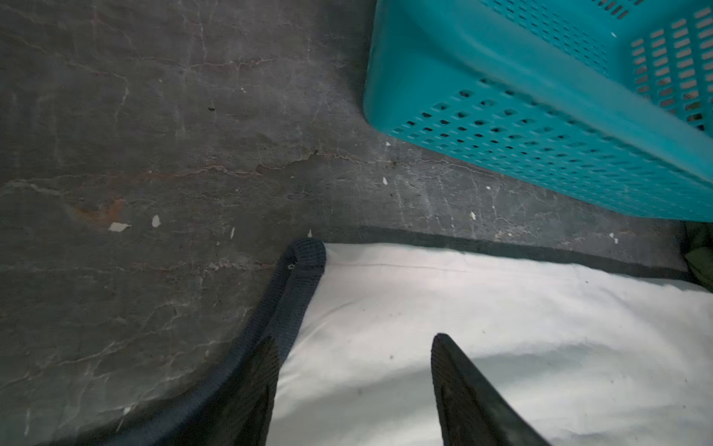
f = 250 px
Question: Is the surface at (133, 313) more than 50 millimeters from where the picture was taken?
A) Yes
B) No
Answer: A

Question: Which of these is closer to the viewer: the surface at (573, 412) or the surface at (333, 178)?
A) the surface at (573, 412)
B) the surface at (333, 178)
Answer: B

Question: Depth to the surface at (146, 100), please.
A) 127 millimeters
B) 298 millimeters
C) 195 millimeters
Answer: A

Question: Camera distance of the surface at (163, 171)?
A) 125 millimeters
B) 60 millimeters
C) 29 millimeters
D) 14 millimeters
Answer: A

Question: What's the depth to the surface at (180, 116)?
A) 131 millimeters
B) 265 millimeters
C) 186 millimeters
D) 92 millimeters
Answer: A

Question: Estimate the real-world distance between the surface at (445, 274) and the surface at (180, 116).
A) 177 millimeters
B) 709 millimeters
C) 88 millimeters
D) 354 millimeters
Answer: A

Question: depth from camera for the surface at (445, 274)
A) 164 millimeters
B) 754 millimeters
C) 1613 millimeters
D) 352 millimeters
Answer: A

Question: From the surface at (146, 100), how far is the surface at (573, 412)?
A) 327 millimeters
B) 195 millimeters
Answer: A

